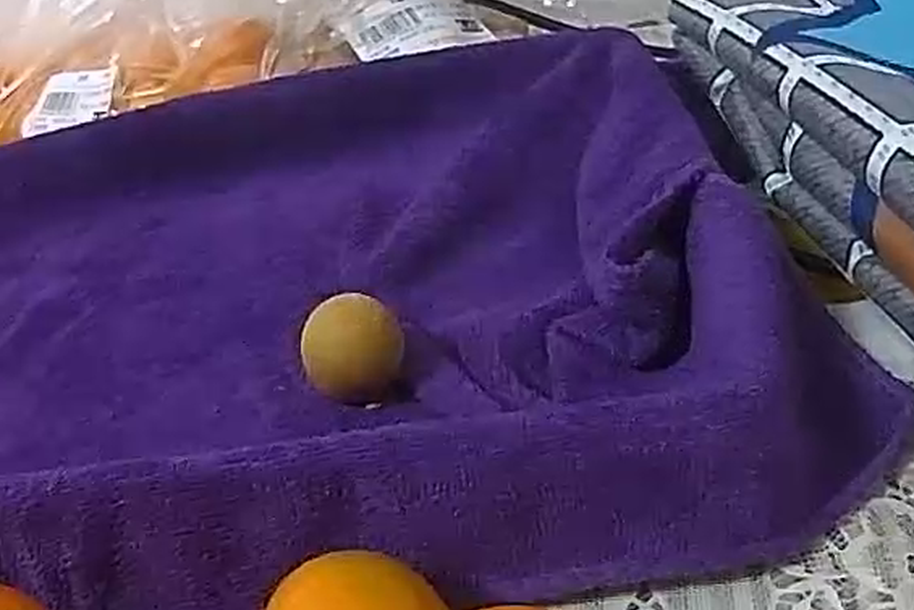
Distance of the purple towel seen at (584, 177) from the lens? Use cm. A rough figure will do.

28 cm

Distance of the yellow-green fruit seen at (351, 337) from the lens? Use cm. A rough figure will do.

22 cm

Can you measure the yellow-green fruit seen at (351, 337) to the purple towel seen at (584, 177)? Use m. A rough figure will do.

0.10 m

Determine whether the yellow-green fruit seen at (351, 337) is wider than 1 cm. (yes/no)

yes

